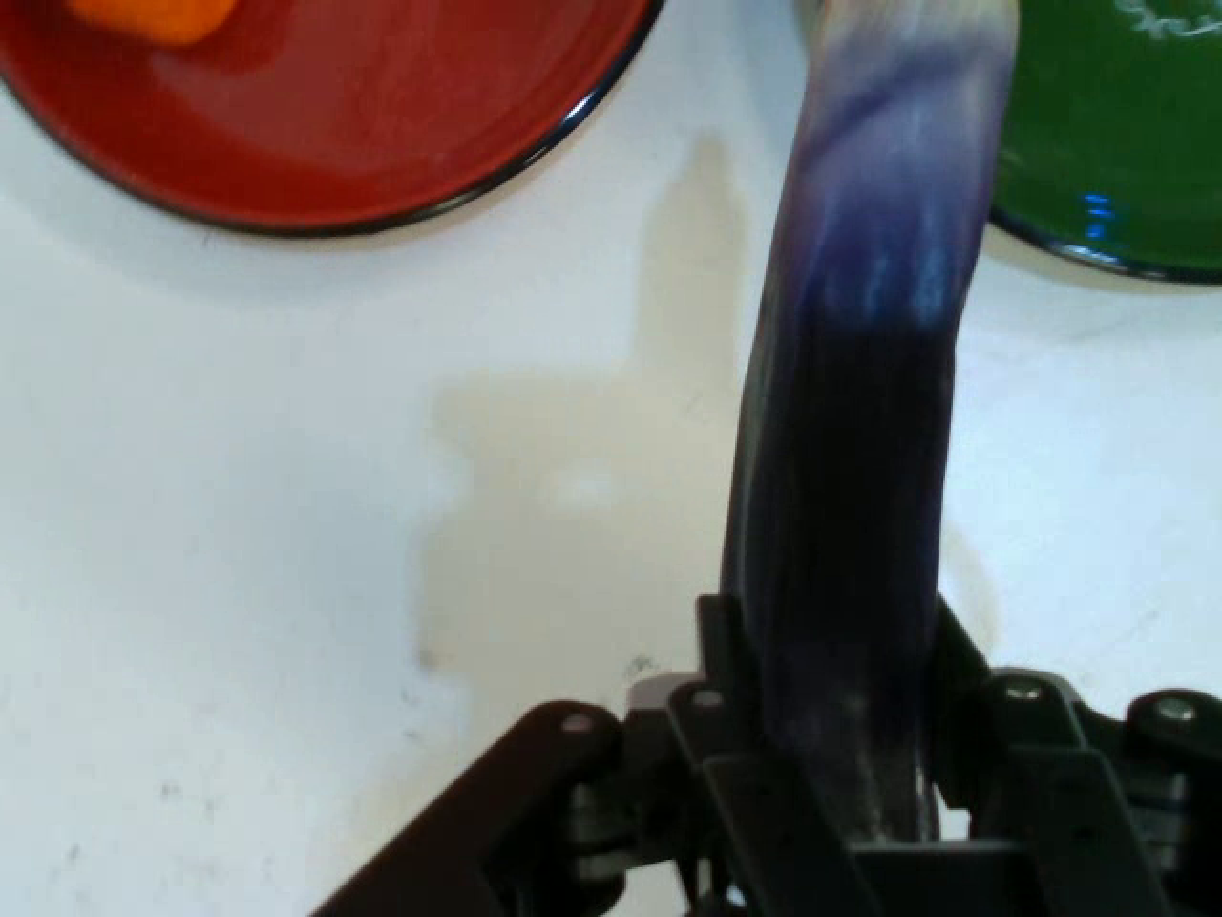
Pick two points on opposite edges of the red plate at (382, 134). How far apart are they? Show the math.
True size ~ 17.5 cm
Edges: (31, 117), (585, 117)
Apparent size = 585 - 31 = 554 px
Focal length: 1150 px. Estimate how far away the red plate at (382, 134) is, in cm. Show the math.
Depth = focal length * true size / apparent size = 1150 * 17.5 / 554 = 36.3 cm
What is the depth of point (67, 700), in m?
0.394
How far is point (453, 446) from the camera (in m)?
0.383
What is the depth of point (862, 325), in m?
0.159
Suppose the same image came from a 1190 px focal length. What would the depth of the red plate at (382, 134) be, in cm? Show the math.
Depth = focal length * true size / apparent size = 1190 * 17.5 / 554 = 37.6 cm
